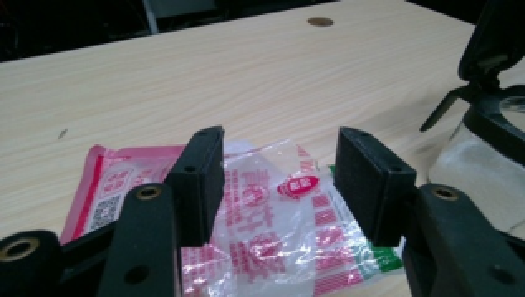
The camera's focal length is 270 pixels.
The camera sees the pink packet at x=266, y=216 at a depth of 18 centimetres.
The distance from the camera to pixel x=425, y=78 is 37 centimetres.
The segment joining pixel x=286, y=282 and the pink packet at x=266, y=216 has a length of 4 centimetres.
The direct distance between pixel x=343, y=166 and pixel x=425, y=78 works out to 35 centimetres.
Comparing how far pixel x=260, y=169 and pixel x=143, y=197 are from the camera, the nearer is pixel x=143, y=197.
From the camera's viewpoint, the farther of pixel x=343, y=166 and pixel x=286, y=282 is pixel x=286, y=282.
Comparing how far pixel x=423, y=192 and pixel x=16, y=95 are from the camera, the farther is pixel x=16, y=95.
